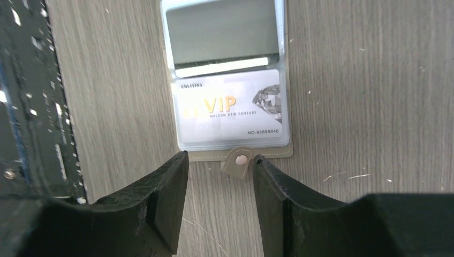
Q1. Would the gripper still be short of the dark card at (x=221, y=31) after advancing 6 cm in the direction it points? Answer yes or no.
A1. Yes

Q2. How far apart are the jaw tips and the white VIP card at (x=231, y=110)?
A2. Roughly 54 mm

